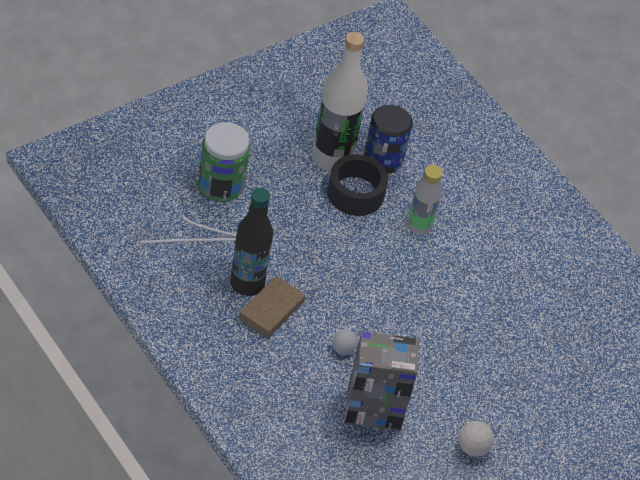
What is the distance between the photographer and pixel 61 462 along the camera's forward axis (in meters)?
2.634

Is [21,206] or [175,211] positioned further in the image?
[21,206]

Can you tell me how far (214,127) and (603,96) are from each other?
6.092 ft

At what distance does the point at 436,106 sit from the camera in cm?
336.5

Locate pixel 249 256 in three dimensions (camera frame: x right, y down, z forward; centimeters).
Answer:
(-11.5, 2.7, 295.7)

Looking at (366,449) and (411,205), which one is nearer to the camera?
(366,449)

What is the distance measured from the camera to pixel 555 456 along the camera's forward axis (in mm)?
2917

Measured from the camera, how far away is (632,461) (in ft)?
9.609

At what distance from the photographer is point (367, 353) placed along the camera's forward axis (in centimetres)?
279.1

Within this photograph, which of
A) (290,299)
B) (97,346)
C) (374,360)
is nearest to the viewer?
(374,360)

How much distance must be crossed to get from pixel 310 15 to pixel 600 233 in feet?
5.649

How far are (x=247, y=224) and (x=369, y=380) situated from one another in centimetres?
33.1

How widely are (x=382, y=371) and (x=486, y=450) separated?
9.02 inches

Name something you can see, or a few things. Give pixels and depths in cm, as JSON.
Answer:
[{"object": "can", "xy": [389, 136], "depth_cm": 316.4}]

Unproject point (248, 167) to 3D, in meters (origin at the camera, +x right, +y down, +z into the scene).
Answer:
(-0.127, -0.129, 3.217)

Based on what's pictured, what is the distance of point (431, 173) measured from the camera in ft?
10.062

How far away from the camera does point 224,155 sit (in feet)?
10.051

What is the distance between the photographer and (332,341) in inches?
117.13
